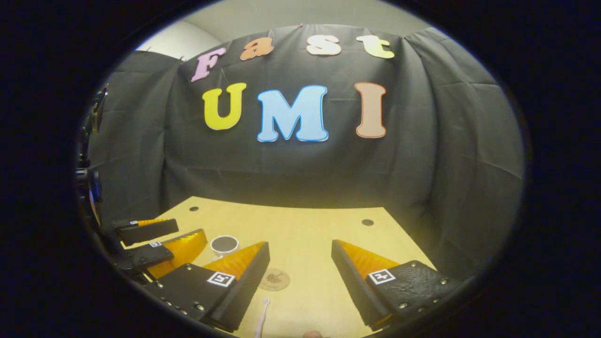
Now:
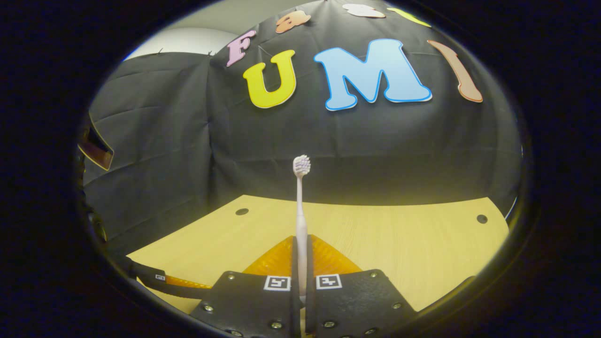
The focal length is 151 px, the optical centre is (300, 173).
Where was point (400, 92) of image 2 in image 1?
[306, 134]
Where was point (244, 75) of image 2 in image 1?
[203, 96]
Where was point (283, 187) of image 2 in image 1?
[223, 190]
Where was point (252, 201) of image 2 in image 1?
[200, 201]
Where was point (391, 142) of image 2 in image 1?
[295, 165]
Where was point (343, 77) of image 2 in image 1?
[273, 117]
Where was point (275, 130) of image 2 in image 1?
[220, 149]
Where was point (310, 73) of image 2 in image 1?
[253, 108]
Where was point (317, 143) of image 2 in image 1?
[249, 163]
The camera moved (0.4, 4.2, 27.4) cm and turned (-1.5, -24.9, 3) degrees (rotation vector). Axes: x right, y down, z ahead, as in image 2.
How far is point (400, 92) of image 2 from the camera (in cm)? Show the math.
Same point in image 1: (306, 134)
Lens distortion: too large to triangulate
Estimated depth ≈ 30.3 cm
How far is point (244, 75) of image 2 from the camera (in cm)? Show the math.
Same point in image 1: (203, 96)
Lens distortion: too large to triangulate
Estimated depth ≈ 62.4 cm
